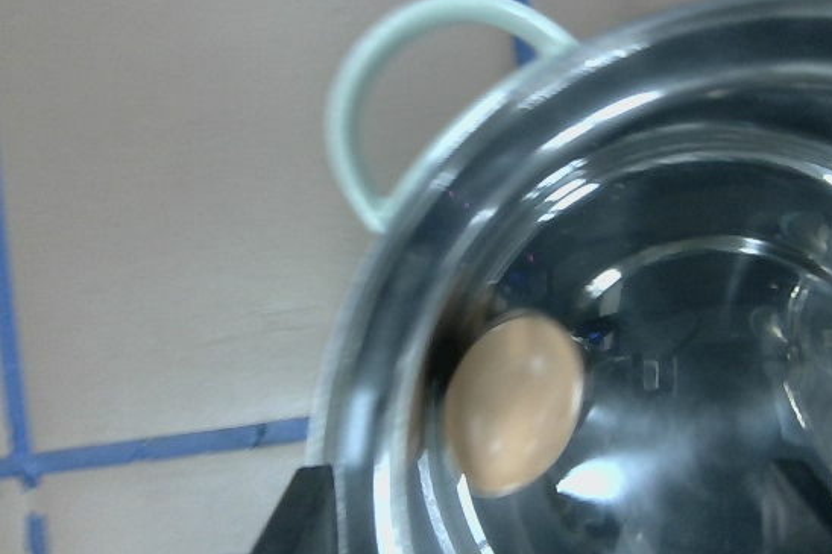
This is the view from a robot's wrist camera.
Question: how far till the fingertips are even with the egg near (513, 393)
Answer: Only counting the approach direction, the egg near (513, 393) is forward of the fingertip plane by 81 mm.

